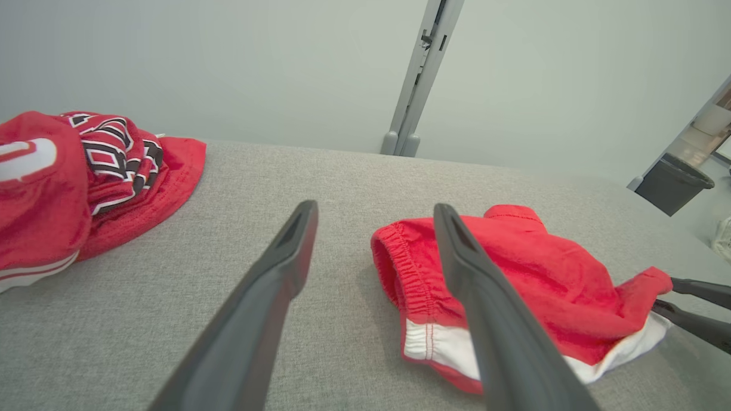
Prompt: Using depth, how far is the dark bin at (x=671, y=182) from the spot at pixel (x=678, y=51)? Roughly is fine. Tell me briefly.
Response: ~521 millimeters

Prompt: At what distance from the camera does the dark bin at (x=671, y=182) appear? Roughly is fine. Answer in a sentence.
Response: The dark bin at (x=671, y=182) sits about 1044 millimeters away.

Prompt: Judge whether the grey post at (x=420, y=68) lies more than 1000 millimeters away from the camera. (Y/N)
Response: N

